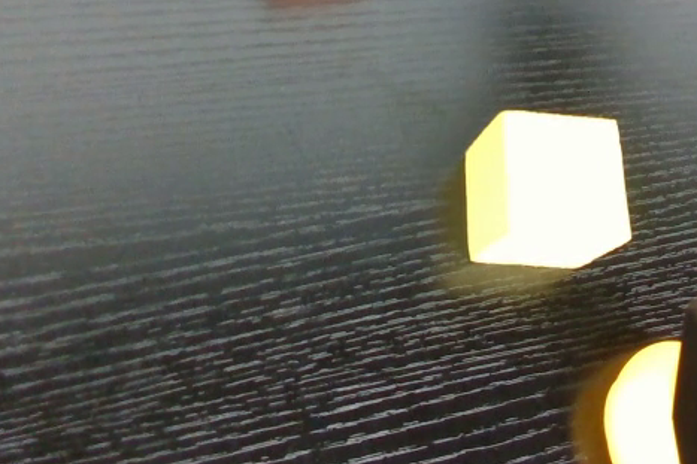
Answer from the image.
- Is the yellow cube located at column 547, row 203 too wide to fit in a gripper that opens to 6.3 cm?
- nope
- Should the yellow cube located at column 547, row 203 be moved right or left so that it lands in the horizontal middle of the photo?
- left
